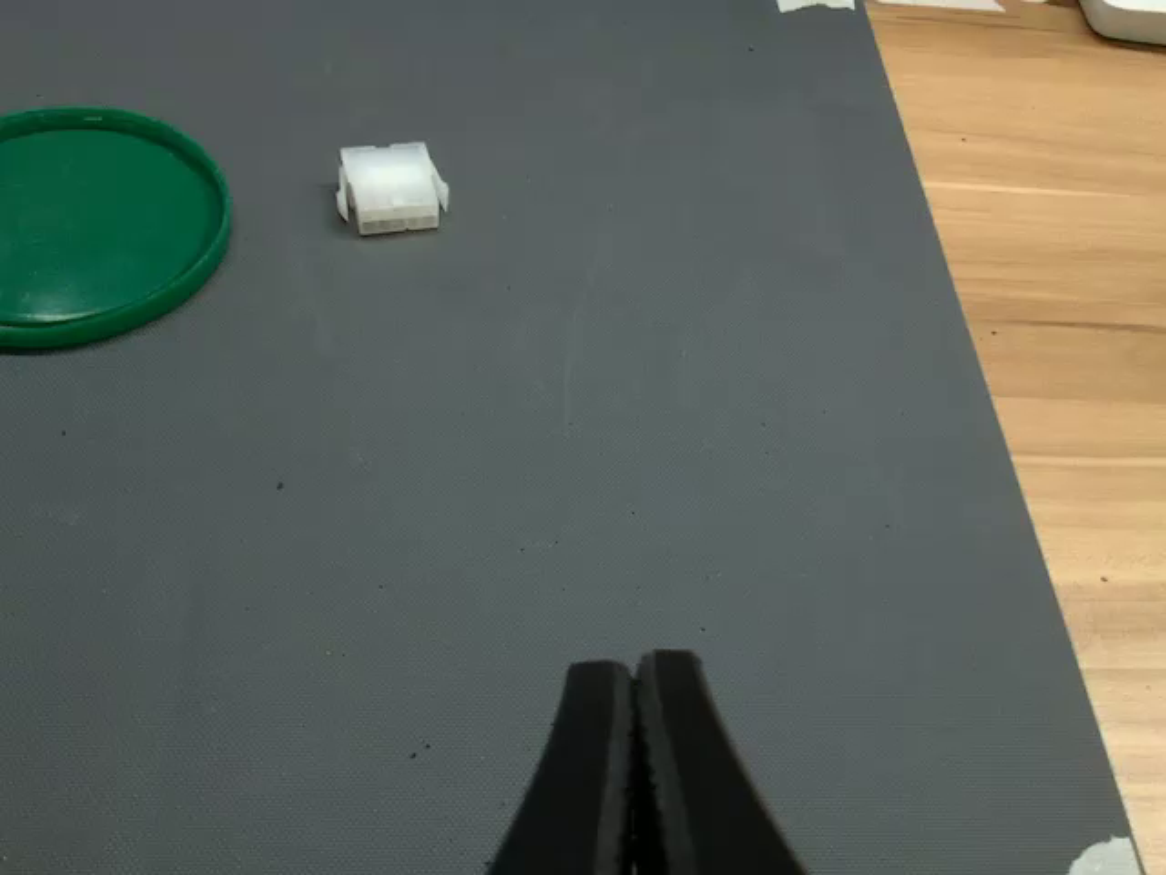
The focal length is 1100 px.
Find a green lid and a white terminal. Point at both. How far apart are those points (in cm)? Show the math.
Green lid: at (115, 205), depth ≈ 30.2 cm
White terminal: at (394, 190), depth ≈ 30.9 cm
Gap across the image ≈ 7.4 cm
Depth gap = 30.9 − 30.2 = 0.7 cm
Total distance = √(gap across the image² + depth gap²) = √(7.4² + 0.7²) = 7.4 cm
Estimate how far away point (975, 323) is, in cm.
32.1
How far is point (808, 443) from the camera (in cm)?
28.5
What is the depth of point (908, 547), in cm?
26.9
